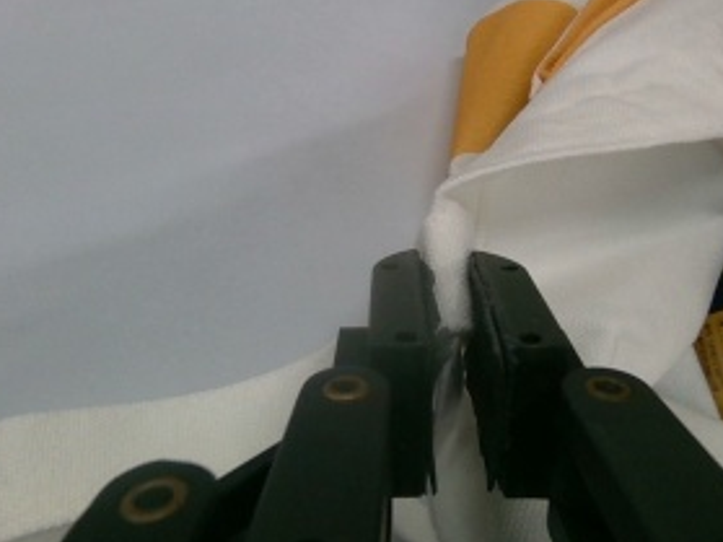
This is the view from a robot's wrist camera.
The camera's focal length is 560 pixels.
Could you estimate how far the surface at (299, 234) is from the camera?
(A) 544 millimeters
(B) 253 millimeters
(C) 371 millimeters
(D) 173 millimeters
D
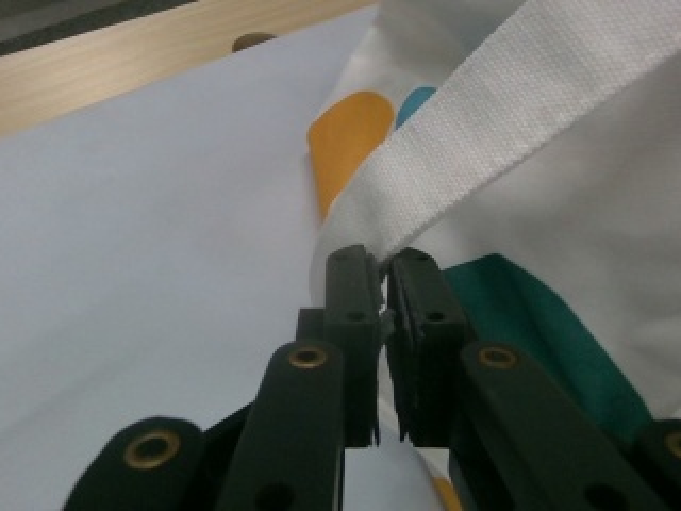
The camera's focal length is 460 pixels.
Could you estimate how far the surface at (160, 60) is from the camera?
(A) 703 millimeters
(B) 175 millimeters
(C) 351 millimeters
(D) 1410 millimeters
C
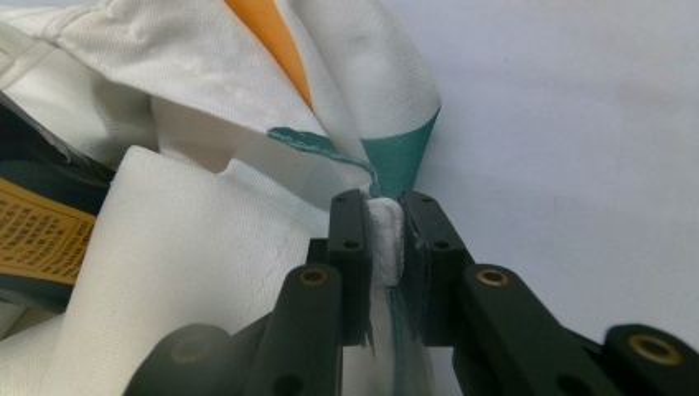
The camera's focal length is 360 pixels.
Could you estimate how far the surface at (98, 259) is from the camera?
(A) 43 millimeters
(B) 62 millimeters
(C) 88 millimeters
C
